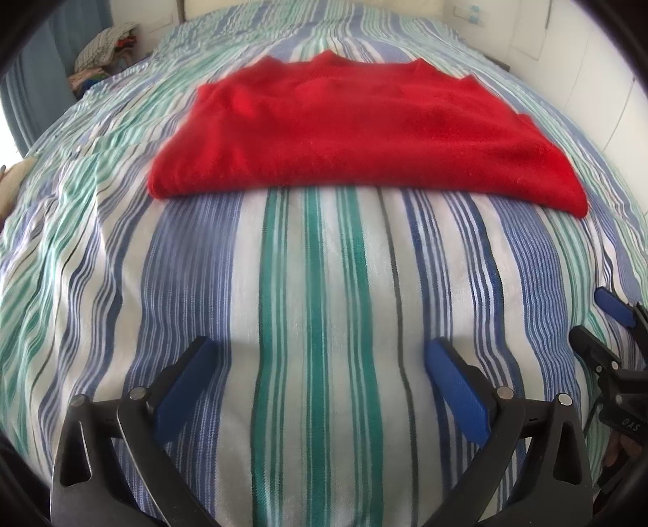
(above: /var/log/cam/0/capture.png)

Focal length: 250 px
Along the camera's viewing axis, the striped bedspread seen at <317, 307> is 9.8 cm out.
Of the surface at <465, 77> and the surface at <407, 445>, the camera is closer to the surface at <407, 445>.
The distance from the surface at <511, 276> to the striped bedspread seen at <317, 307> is 10.1 cm.
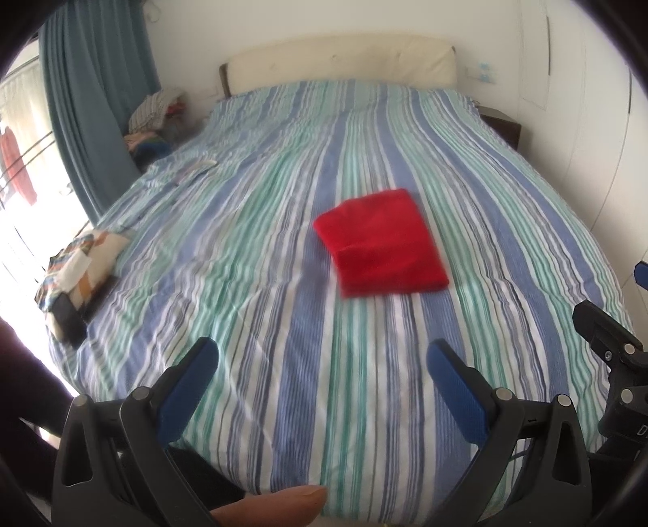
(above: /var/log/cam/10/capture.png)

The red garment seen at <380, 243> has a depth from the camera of 40.2 cm.
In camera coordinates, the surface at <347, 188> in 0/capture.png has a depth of 13.1 cm.
